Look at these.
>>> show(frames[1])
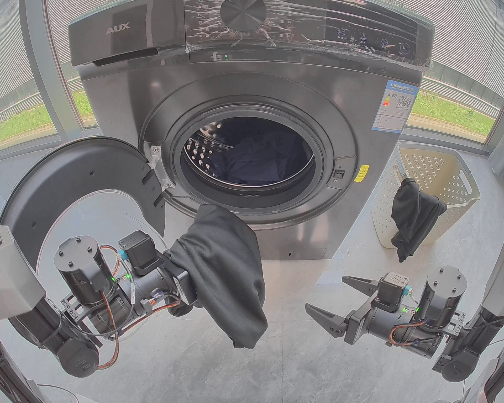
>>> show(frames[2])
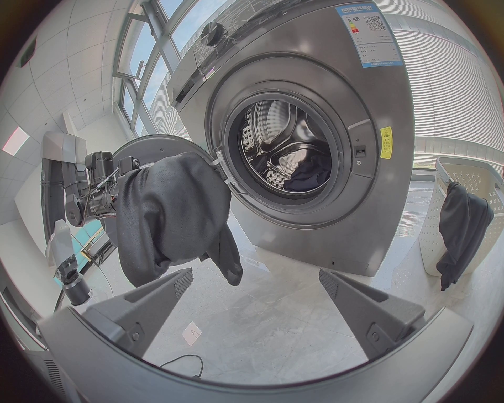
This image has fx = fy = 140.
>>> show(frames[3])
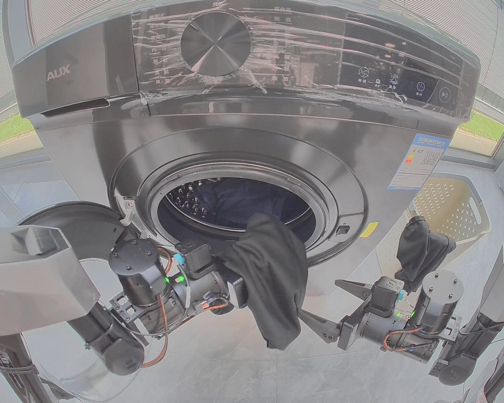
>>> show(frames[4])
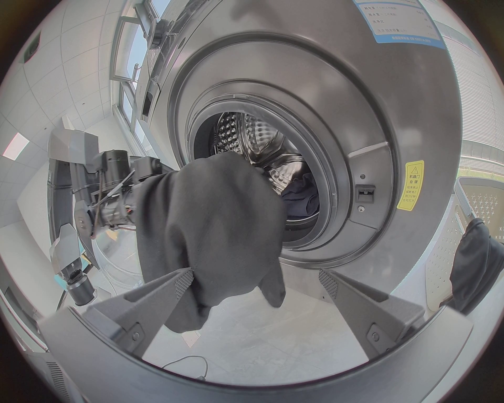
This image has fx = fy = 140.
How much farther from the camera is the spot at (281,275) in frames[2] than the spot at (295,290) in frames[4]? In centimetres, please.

7.9 cm

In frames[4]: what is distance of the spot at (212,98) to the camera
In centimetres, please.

15.8 cm

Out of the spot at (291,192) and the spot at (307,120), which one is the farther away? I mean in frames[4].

the spot at (291,192)

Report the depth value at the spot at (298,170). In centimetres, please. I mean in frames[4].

47.9 cm

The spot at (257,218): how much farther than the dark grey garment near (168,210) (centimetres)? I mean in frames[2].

38.6 cm

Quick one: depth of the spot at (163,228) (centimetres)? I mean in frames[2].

13.3 cm

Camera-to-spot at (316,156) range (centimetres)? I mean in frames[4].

13.2 cm

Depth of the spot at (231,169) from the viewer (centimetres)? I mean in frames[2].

43.2 cm

